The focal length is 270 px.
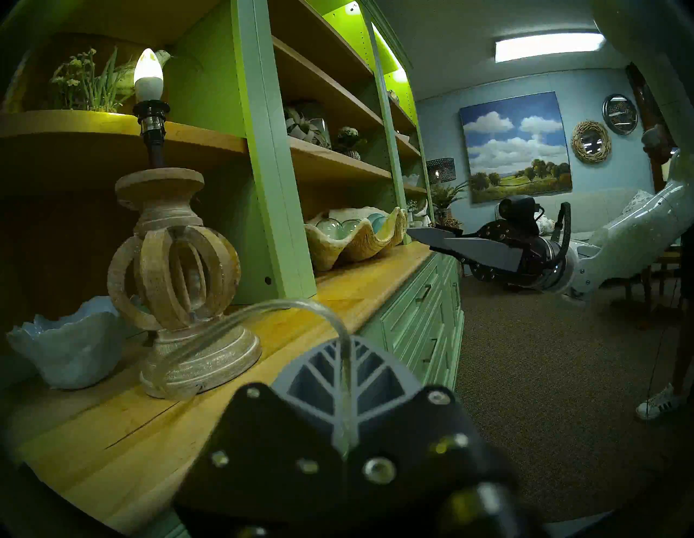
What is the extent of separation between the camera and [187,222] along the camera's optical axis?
265 mm

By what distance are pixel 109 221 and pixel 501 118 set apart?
12.321 feet

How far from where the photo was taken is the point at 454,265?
1878 mm

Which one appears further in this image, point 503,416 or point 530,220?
point 503,416

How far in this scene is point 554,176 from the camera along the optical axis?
107.11 inches

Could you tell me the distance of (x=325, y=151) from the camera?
0.706 m

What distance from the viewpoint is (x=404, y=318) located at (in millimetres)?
674

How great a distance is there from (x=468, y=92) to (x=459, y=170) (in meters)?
0.977

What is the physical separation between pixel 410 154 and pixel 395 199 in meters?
0.753

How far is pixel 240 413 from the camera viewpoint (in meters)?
0.067

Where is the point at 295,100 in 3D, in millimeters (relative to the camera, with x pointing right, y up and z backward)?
(-170, 572, -833)

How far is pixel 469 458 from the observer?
0.051m

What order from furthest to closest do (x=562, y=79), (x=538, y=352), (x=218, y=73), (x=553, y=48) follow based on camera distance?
(x=562, y=79) → (x=553, y=48) → (x=538, y=352) → (x=218, y=73)

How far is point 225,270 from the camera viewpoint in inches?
10.33

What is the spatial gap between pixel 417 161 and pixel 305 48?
50.37 inches

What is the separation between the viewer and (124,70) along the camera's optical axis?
351mm

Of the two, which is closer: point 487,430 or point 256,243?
point 256,243

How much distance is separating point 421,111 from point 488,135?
906 millimetres

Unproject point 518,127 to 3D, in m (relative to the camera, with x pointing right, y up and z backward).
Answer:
(2.039, 1.685, -2.780)

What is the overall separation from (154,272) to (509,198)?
40.2 cm

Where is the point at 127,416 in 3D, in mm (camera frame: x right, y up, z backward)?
(-200, -134, -200)

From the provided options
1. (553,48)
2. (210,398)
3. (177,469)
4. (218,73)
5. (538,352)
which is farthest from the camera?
(553,48)

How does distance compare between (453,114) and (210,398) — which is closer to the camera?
(210,398)
